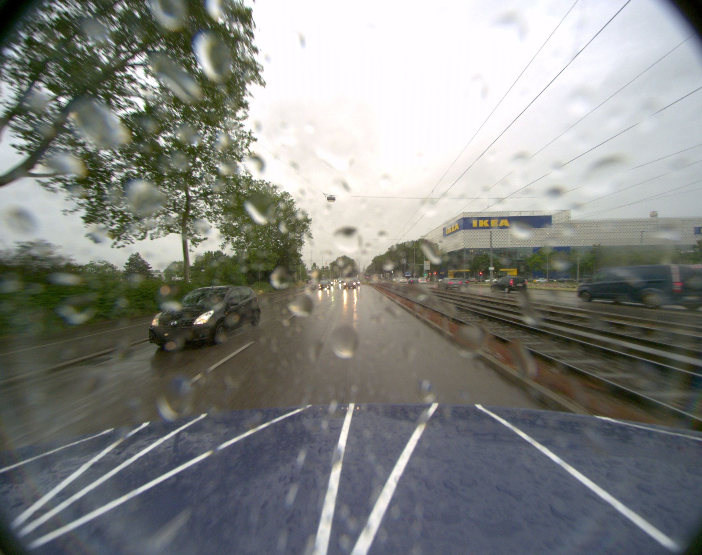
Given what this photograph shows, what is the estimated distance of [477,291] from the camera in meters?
23.7

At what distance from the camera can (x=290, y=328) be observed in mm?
8570

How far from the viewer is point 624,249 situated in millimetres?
28830

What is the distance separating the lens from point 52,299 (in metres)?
8.51

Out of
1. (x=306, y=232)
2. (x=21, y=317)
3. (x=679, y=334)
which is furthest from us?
(x=306, y=232)

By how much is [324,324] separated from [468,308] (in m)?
7.99

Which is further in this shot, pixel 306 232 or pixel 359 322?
pixel 306 232

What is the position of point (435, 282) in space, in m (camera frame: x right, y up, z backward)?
(25.40, -0.77, -75.59)

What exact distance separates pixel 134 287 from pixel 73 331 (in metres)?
4.38

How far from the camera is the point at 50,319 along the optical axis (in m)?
7.96

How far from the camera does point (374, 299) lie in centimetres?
1711

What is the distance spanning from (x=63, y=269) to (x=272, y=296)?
15.4 meters

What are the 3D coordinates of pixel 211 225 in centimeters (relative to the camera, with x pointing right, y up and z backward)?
(-1225, 481, -2151)

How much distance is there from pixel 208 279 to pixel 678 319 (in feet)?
81.2

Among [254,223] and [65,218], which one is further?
[254,223]

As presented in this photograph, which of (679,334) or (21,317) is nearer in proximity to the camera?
(679,334)

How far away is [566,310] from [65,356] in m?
17.3

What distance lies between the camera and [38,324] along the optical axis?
764 centimetres

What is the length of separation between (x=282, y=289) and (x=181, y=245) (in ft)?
63.8

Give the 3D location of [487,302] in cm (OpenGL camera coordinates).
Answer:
(846, -140, -1538)

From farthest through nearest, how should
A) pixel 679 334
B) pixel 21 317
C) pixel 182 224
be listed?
pixel 182 224, pixel 21 317, pixel 679 334

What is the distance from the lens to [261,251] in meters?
28.3

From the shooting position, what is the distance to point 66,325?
8.46 metres
